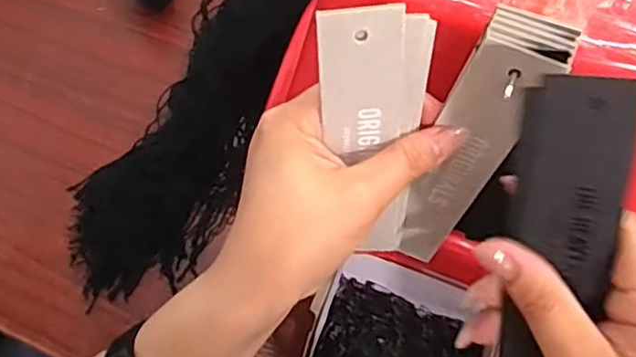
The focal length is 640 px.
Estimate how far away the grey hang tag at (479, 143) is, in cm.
27.6
